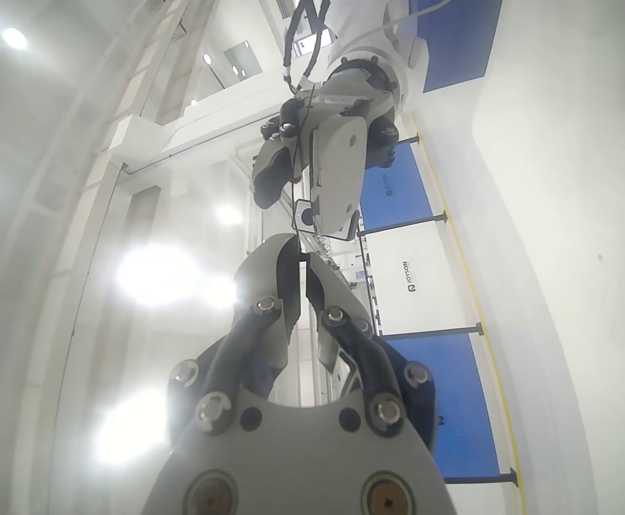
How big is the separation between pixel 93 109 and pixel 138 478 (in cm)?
680.1

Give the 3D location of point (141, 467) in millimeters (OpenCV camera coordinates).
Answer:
(-2488, 3231, 3286)

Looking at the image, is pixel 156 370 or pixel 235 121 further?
pixel 235 121

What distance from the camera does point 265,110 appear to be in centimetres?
432.7

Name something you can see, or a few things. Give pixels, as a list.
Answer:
- thin black zip tie (293, 183)

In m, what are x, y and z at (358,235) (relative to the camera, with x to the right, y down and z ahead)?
(0.801, -0.312, 3.419)

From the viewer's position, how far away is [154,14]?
5.326 m

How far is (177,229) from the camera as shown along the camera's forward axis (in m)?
4.937

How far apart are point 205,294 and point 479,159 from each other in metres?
4.524

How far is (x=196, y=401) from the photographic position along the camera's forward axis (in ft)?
0.211

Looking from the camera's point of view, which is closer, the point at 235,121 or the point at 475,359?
the point at 475,359

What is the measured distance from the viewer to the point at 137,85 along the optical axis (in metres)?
4.592

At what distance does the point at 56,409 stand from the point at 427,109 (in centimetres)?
703.6

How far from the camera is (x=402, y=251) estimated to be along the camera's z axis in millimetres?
3129

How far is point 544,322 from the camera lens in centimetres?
145.4

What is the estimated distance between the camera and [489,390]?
2.344 m

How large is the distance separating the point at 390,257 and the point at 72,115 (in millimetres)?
6356

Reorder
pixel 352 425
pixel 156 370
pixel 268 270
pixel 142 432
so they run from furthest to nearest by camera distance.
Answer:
pixel 156 370 → pixel 142 432 → pixel 268 270 → pixel 352 425
